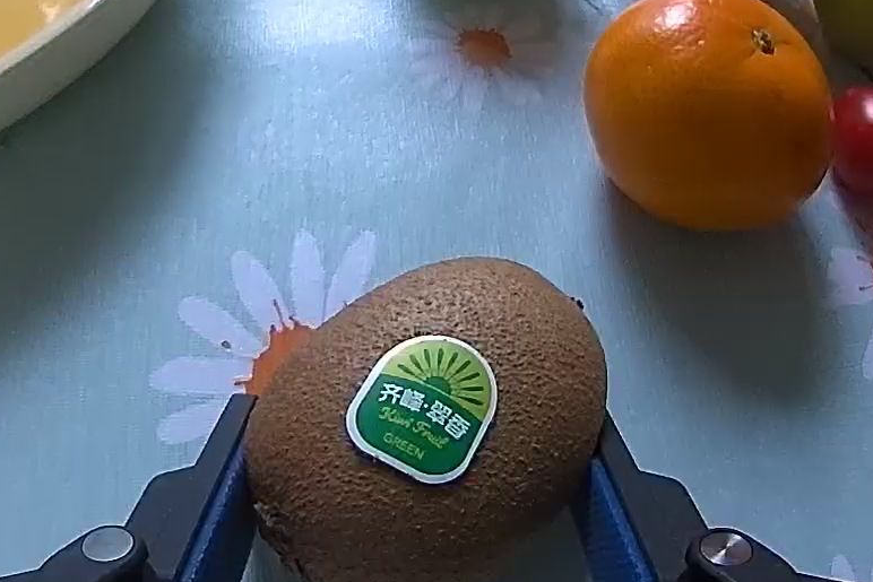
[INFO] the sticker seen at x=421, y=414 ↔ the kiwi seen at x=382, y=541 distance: 0.02 m.
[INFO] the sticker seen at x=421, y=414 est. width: 0.02 m.
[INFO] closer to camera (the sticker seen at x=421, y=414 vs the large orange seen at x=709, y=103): The sticker.
